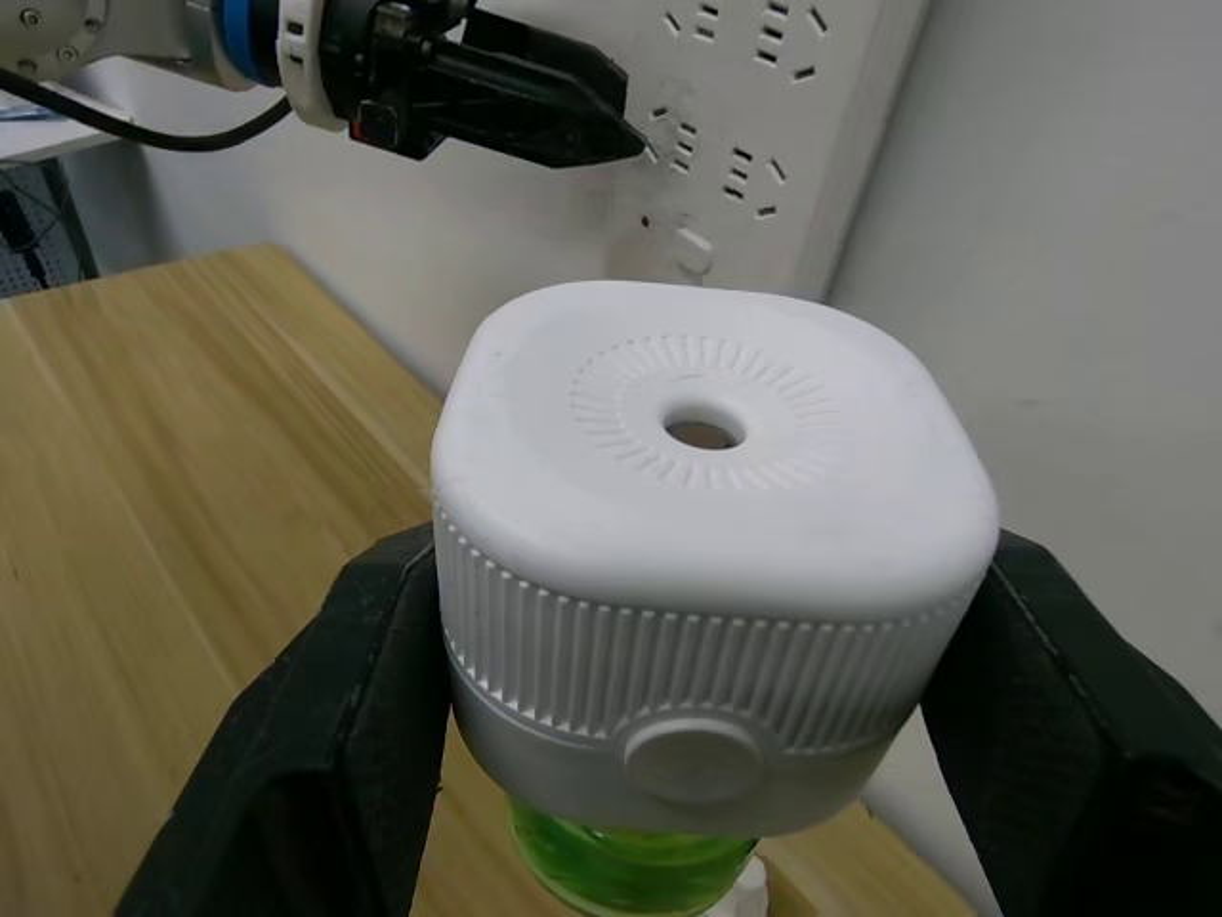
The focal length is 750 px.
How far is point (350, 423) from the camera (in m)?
0.51
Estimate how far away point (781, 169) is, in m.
0.23
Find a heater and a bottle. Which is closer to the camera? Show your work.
Heater: at (713, 553), depth ≈ 6.3 cm
Bottle: at (631, 849), depth ≈ 8.7 cm
Compare the depths: 6.3 < 8.7
Answer: heater
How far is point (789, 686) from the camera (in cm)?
6.7
